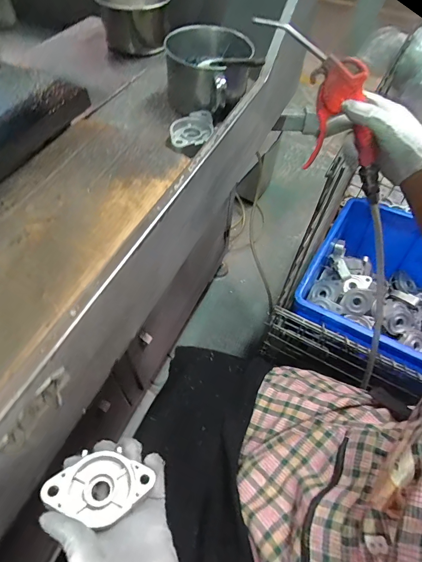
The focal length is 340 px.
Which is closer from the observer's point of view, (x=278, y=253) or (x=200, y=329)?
(x=200, y=329)

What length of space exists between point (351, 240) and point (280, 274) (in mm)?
442

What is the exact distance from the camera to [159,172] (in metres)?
0.451

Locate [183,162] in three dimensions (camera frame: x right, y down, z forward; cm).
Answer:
(-3.8, -16.5, 47.1)

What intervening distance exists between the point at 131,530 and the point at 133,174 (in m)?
0.394

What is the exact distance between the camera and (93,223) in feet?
1.309

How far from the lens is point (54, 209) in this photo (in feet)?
1.310

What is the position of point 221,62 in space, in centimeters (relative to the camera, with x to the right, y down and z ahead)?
(1.6, -32.5, 50.5)

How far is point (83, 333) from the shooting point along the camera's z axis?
332mm

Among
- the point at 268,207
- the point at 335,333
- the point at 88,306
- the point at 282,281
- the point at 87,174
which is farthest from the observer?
the point at 268,207

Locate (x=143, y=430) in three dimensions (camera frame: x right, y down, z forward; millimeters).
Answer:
(-111, 249, 564)

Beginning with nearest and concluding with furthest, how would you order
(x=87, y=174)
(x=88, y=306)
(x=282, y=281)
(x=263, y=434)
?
(x=88, y=306) → (x=87, y=174) → (x=263, y=434) → (x=282, y=281)

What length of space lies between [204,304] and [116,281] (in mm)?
947

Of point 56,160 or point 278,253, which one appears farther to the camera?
point 278,253

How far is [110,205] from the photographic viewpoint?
41.4cm

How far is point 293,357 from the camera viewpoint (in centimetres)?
87.2

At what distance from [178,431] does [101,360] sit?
0.715ft

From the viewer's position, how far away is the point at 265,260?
1475 mm

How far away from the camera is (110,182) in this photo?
0.428 metres

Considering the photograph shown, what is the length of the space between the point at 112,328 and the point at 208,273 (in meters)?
0.752

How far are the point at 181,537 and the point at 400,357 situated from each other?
54.1 centimetres

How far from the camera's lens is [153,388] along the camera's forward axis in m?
1.125

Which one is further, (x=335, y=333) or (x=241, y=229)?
(x=241, y=229)
